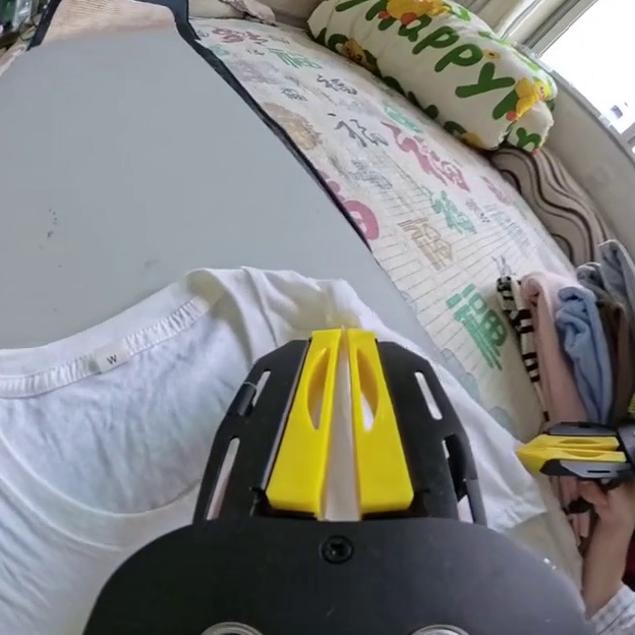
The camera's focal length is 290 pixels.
- Pixel [318, 467] from pixel [506, 341], distance in cm? Leave out the unit.
= 35.5
- Pixel [99, 367] from pixel [185, 468], distance in cm? Leave out the unit.
= 7.5
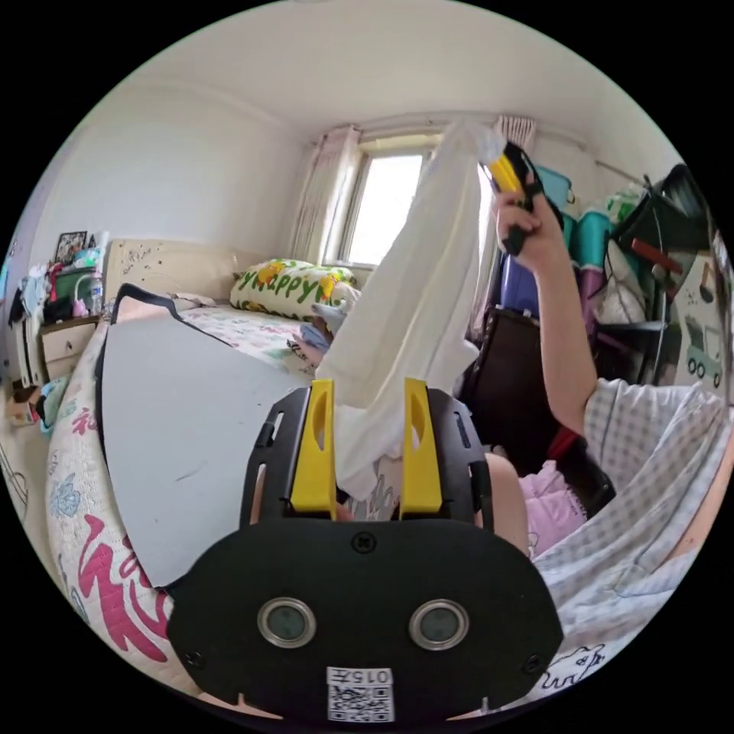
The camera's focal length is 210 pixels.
- Pixel [222, 440] from pixel [276, 244], distance in cm? Leave out the unit.
= 278.4
- Pixel [311, 289] from pixel [291, 438], distance in cm? Leave out the unit.
= 154.2
